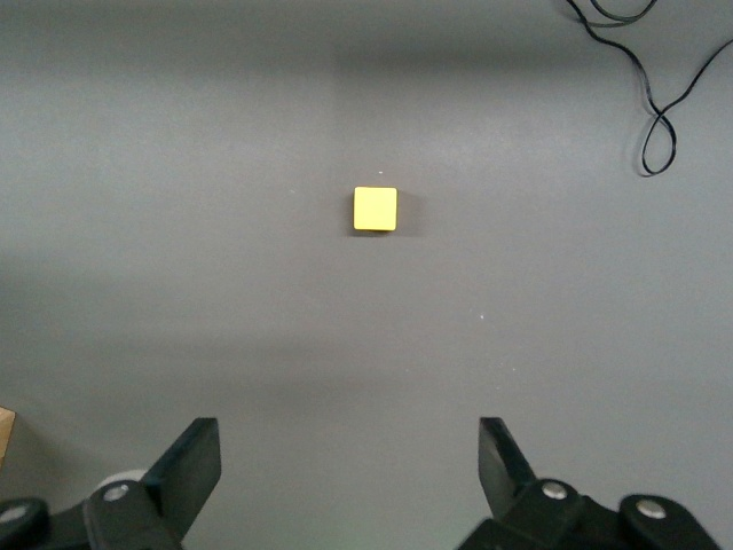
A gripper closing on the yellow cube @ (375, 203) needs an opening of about 51 mm.
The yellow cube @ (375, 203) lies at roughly 533 mm from the camera.
